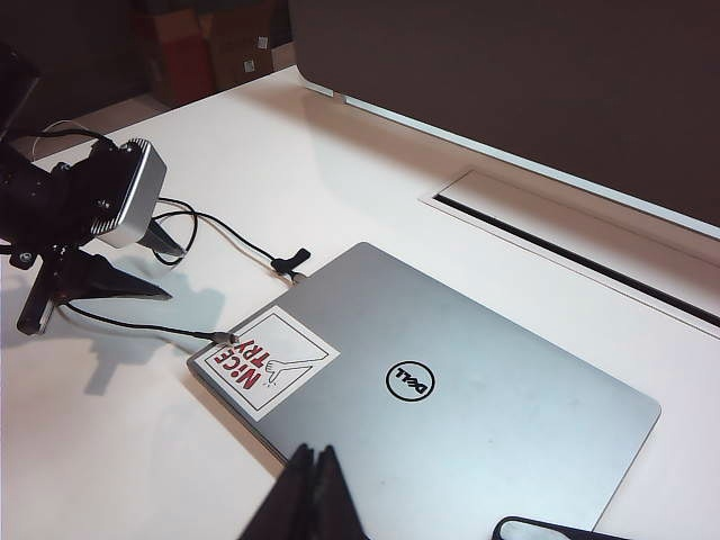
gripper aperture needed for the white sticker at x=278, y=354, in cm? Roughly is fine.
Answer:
9 cm
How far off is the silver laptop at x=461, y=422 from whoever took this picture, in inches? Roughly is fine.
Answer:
Roughly 16 in from the viewpoint.
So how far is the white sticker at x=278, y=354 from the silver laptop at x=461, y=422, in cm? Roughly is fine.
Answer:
17 cm or so.
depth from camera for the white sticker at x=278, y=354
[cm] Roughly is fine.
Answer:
Somewhere near 45 cm.
